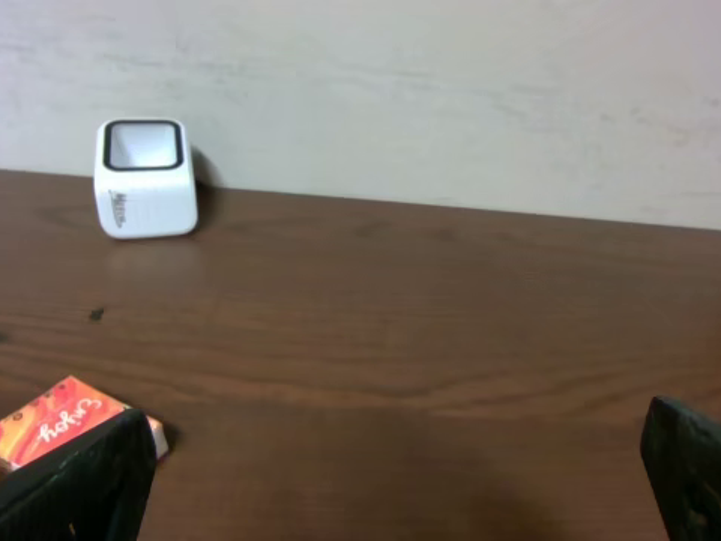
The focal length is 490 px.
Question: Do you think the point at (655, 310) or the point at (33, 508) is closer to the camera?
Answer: the point at (33, 508)

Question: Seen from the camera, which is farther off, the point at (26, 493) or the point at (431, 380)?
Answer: the point at (431, 380)

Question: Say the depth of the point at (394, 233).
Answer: 54.1 cm

